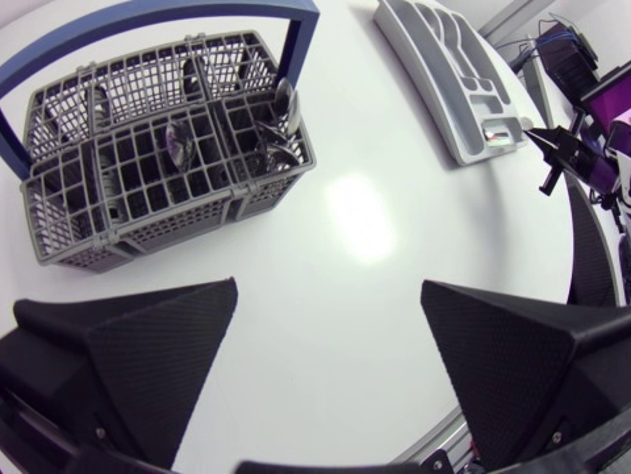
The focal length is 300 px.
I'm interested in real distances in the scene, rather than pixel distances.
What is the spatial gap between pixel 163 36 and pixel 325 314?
0.426 metres

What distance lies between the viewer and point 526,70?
944 millimetres

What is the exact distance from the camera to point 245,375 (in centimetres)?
27.7

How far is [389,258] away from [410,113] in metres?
0.239

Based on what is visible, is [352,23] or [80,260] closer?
[80,260]

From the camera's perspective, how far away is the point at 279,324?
0.301 m

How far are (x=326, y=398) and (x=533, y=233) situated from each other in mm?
514

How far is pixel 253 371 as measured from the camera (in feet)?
0.921

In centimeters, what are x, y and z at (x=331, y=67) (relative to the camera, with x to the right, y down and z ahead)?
(2.2, -25.1, 39.2)

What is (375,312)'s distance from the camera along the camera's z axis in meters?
0.340

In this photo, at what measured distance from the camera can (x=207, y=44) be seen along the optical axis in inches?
8.05

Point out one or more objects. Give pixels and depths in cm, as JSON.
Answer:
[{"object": "cutlery basket", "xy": [159, 212], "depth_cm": 16.9}]

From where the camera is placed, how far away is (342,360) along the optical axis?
315 millimetres

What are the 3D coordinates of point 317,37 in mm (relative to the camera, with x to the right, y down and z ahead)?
(0, -315, 396)

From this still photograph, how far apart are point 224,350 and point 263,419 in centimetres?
8.8

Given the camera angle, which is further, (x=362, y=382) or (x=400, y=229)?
(x=400, y=229)

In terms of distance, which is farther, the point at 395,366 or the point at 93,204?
the point at 395,366

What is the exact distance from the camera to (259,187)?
19.4 centimetres
